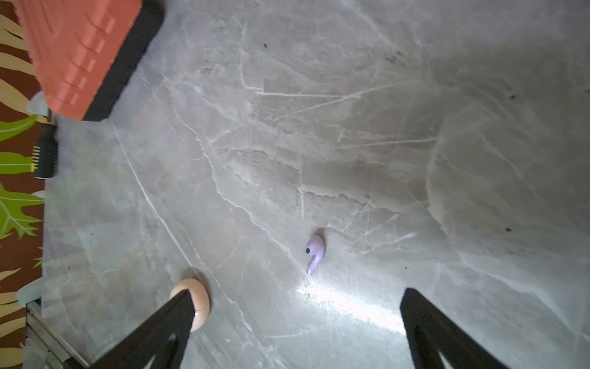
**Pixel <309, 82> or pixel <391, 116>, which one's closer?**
Pixel <391, 116>

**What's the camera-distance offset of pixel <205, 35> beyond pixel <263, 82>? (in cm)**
3.0 centimetres

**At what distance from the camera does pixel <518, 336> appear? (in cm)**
12.4 centimetres

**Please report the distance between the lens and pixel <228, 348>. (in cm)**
21.9 centimetres

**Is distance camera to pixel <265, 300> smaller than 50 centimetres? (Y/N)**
Y

